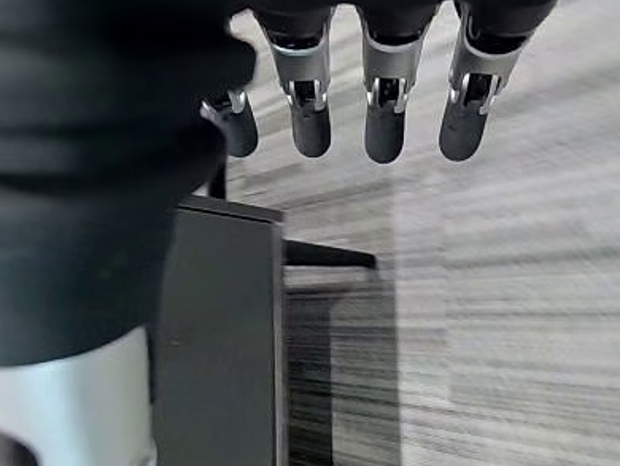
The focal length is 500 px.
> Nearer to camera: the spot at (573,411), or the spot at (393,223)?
The spot at (573,411)
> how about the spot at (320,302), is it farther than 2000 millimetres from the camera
No
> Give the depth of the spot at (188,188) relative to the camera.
67 millimetres
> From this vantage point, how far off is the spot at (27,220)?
52 millimetres
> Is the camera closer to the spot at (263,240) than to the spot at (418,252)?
Yes
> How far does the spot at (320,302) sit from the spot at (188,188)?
793 millimetres
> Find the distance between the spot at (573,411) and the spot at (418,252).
293 millimetres
